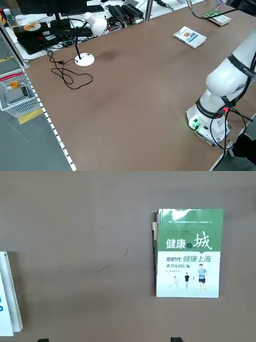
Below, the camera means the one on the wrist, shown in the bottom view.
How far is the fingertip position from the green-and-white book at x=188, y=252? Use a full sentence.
The green-and-white book at x=188, y=252 is located 44.7 centimeters from the end effector's fingertips.
